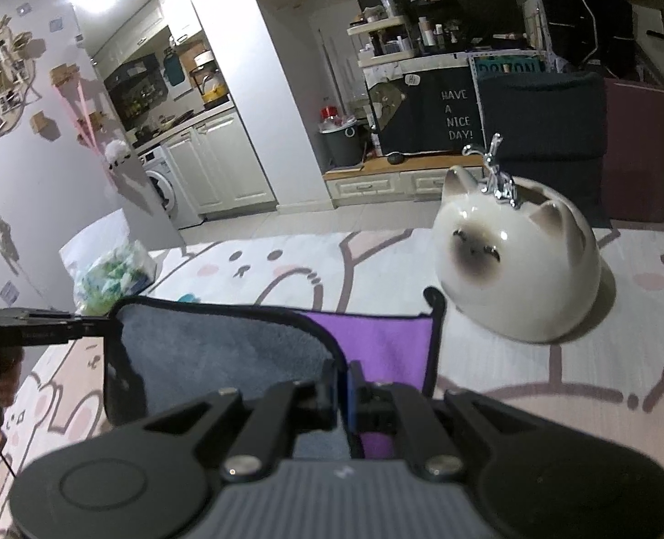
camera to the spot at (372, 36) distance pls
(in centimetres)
157.9 centimetres

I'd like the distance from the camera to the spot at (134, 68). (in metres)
2.257 metres

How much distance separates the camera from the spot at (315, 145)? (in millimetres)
2069 millimetres

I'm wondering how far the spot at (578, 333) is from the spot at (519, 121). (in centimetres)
76.8 centimetres

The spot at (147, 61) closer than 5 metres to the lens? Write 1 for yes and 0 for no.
1

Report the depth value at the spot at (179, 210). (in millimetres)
2895 millimetres

